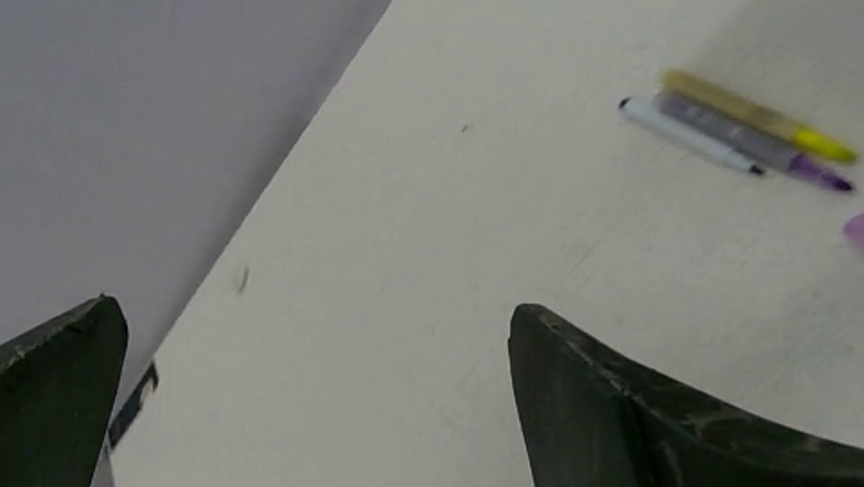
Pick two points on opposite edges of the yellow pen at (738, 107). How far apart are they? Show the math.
Real size ≈ 10.1 cm
Opposite edges: (664, 74), (854, 159)
Size in the image = √((854 − 664)² + (159 − 74)²) = 208 px
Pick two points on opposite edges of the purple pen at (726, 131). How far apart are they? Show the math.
Real size ≈ 10.3 cm
Opposite edges: (655, 99), (851, 189)
Size in the image = √((851 − 655)² + (189 − 99)²) = 216 px
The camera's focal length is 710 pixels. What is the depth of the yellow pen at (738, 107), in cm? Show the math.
Distance from the camera = focal length × real size / size in the image = 710 × 10.1 / 208 = 34.5 cm
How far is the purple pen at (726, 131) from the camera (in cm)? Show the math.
Distance from the camera = focal length × real size / size in the image = 710 × 10.3 / 216 = 33.9 cm
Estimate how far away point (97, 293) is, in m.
0.677
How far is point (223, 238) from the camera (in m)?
0.697
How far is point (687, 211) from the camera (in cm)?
35.1
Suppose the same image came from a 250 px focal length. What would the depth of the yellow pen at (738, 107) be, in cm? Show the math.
Distance from the camera = focal length × real size / size in the image = 250 × 10.1 / 208 = 12.1 cm
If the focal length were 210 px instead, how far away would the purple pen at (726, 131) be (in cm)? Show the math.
Distance from the camera = focal length × real size / size in the image = 210 × 10.3 / 216 = 10.0 cm
